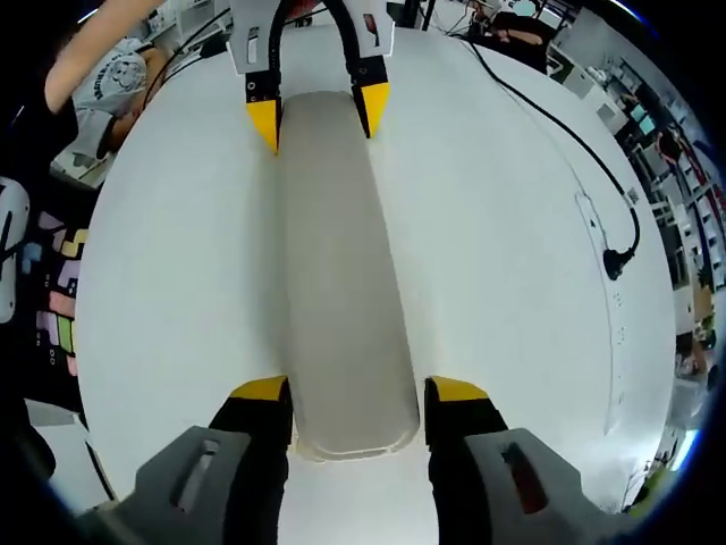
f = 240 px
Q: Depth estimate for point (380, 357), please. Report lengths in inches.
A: Approximately 3.7 inches.
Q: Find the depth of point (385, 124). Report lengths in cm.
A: Approximately 17.7 centimeters.
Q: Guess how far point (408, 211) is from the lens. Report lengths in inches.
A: Approximately 6.0 inches.
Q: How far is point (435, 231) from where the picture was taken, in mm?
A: Approximately 150 millimeters.
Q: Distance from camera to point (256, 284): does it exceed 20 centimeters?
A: Nope.
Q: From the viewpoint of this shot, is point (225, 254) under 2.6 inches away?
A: Nope.
